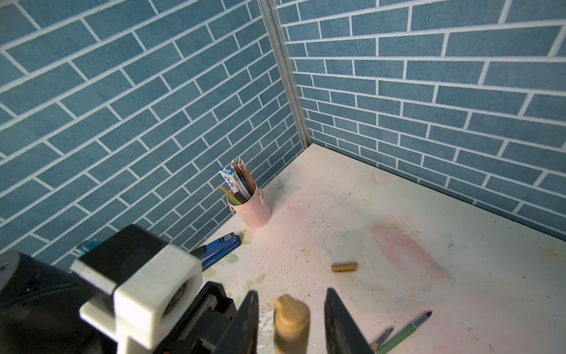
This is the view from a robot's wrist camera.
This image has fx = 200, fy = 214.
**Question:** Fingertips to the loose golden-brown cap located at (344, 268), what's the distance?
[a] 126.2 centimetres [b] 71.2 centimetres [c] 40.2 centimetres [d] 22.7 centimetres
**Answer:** c

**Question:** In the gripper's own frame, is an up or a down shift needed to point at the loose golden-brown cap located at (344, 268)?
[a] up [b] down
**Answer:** b

